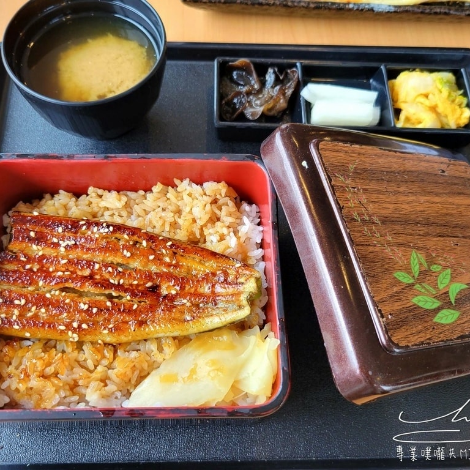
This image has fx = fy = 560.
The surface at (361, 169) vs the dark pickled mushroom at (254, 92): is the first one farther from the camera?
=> nope
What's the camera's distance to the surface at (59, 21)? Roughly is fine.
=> 29 centimeters
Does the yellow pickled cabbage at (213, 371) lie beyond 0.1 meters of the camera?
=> yep
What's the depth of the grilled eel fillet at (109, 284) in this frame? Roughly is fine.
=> 25 centimeters
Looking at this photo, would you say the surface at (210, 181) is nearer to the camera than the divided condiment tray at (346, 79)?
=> yep
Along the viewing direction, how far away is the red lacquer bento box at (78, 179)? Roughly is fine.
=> 28 centimeters
